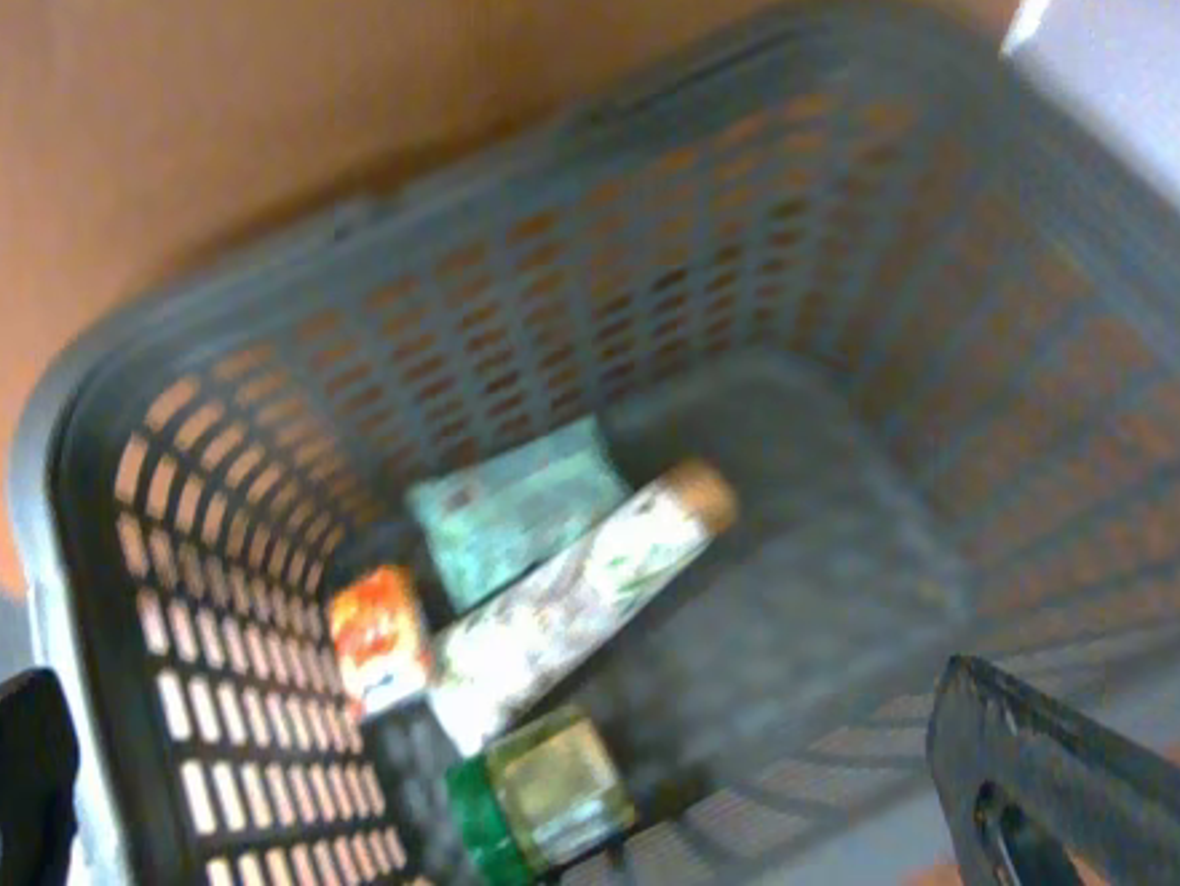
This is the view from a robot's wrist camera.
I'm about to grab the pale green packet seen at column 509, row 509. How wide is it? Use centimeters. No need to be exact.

7 cm.

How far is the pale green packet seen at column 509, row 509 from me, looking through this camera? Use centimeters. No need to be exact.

53 cm.

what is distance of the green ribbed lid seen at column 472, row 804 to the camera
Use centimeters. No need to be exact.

45 cm.

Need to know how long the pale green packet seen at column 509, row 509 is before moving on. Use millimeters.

124 mm.

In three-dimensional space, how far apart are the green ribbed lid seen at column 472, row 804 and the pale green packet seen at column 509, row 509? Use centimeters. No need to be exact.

17 cm.

